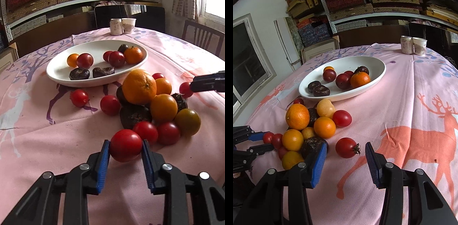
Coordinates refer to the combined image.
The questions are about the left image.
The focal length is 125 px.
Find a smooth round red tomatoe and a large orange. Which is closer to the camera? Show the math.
Smooth round red tomatoe: at (125, 144), depth ≈ 10.7 cm
Large orange: at (139, 86), depth ≈ 15.0 cm
Compare the depths: 10.7 < 15.0
Closer to the camera: smooth round red tomatoe
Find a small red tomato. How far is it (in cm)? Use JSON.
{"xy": [185, 89], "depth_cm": 20.0}
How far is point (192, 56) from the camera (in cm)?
35.7
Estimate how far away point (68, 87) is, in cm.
24.5
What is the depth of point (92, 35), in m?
0.564
